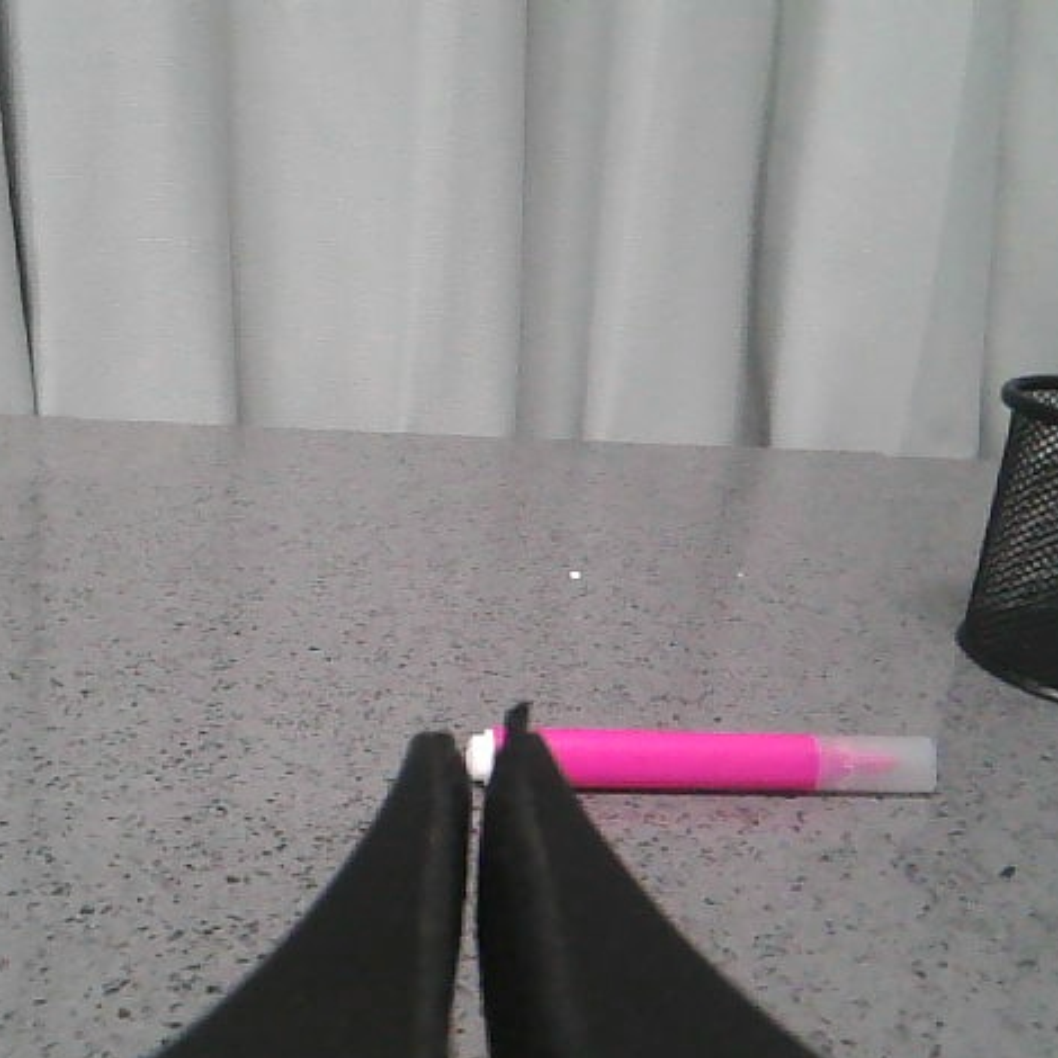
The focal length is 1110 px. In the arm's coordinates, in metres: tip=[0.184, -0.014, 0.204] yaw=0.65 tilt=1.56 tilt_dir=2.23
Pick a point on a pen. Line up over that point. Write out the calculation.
Pen: at (707, 759)
Where the gripper would land: below the picture
Offset right in the picture ≈ 0.067 m
Offset up in the picture ≈ 0.164 m
Picture right, in the arm's axes = (cos(yaw), sin(yaw)) = (cos(0.65), sin(0.65)) = (0.796, 0.605)
Picture up, in the arm's axes = (-sin(yaw), cos(yaw)) = (-0.605, 0.796)
Move = offset right · picture right + offset up · picture up = 0.067 · (0.796, 0.605) + 0.164 · (-0.605, 0.796) = (-0.046, 0.171) m
Target = tip + move = (0.184, -0.014) + (-0.046, 0.171) = (0.138, 0.157) m
Distance to move = √((-0.046)² + 0.171²) = 0.177 m
Lined up already (within 0.02 m)? 0.177 ≥ 0.02, so no
